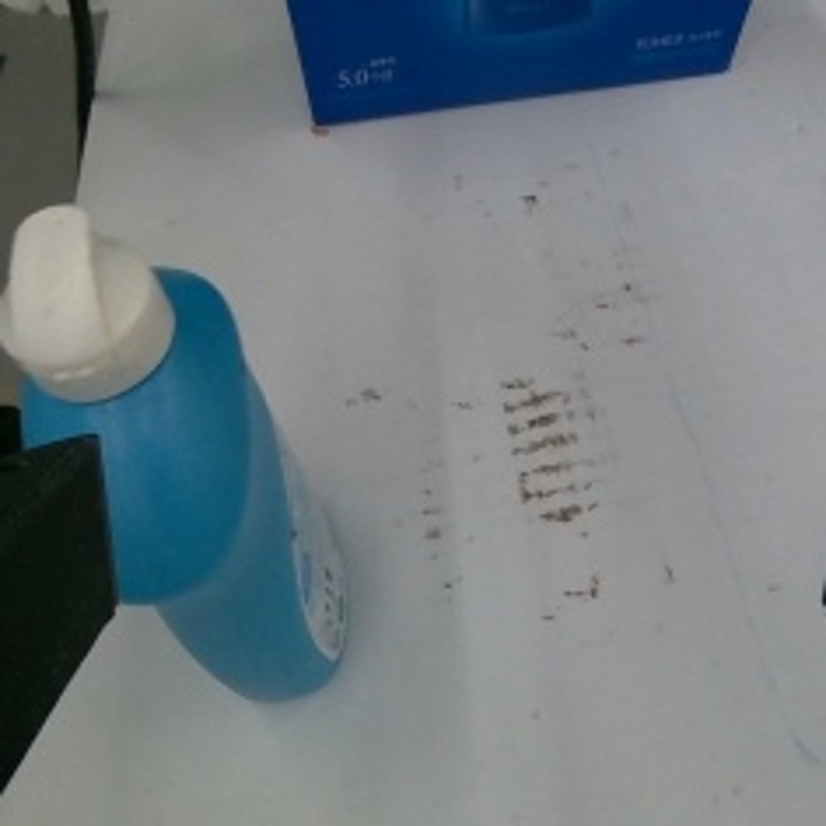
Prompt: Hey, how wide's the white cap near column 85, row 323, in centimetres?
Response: I'd put it at 3.4 cm.

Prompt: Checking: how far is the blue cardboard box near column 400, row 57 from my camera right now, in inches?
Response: It's roughly 16.3 in from the lens.

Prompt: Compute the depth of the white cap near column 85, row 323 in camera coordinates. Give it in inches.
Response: 5.8 in from the camera.

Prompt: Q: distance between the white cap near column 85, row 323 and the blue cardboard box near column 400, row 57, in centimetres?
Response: Best guess: 32.7 cm.

